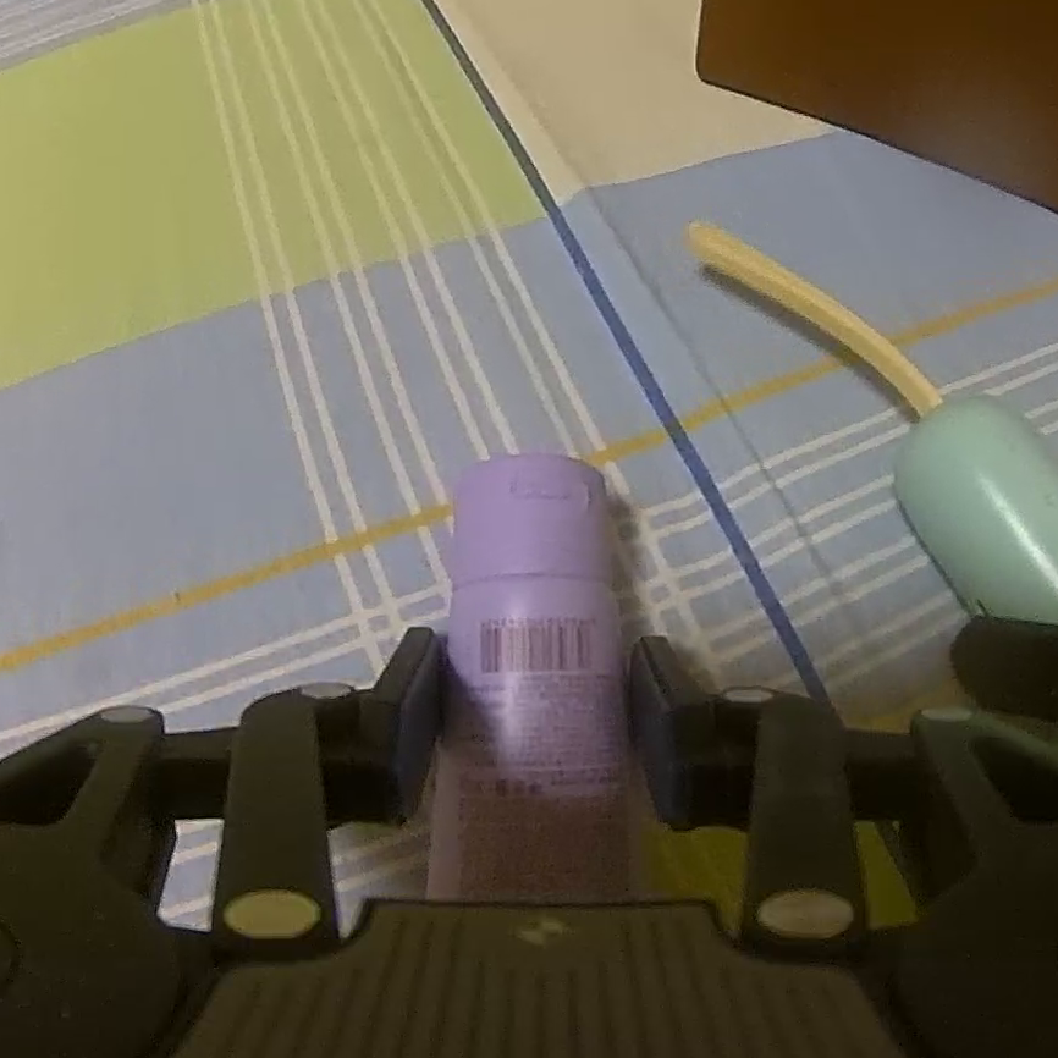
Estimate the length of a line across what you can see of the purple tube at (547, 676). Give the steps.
Real size ≈ 2.7 cm
Edge pixels: (451, 676), (624, 676)
Size in the image = 624 − 451 = 173 px
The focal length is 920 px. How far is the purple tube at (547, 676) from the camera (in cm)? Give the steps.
Depth = focal length × real size / size in the image = 920 × 2.7 / 173 = 14.4 cm
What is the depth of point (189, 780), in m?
0.089
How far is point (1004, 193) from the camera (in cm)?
23.3
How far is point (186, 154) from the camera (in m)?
0.240
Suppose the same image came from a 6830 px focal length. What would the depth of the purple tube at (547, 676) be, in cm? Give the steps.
Depth = focal length × real size / size in the image = 6830 × 2.7 / 173 = 106.6 cm
